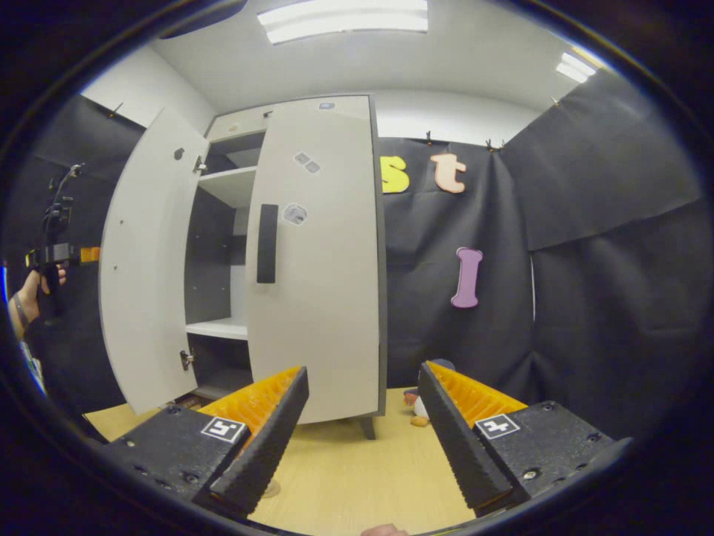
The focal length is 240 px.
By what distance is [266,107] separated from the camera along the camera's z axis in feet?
1.749

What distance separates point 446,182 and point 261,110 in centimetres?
88.9

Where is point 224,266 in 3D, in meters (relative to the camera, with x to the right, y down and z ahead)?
(-0.464, -0.007, 0.743)

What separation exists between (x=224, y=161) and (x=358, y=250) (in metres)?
0.593

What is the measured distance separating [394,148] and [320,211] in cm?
90.0

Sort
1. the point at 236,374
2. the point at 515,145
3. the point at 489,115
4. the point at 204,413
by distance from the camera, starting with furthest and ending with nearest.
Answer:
1. the point at 489,115
2. the point at 515,145
3. the point at 236,374
4. the point at 204,413

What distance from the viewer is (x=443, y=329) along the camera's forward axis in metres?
0.984

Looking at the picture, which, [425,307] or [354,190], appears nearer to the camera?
[354,190]

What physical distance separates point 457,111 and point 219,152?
1438 mm

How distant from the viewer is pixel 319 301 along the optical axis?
454 mm

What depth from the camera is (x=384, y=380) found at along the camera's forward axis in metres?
0.482

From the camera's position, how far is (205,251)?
2.027 ft

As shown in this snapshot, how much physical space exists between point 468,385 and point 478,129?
160.4 centimetres

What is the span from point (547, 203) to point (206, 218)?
132.3 cm

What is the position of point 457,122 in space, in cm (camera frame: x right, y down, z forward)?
(62.1, -103.2, 112.7)

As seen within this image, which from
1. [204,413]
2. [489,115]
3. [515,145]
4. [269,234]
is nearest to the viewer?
[204,413]

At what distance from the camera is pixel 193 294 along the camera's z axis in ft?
1.815

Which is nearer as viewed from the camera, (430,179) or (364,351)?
(364,351)

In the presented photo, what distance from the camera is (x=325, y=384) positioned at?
0.439 m

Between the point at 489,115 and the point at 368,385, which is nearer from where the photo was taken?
the point at 368,385

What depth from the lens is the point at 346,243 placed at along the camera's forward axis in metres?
0.480

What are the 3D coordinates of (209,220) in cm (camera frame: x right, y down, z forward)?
(-45.6, -16.9, 62.4)

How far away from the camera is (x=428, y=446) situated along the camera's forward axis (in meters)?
0.455
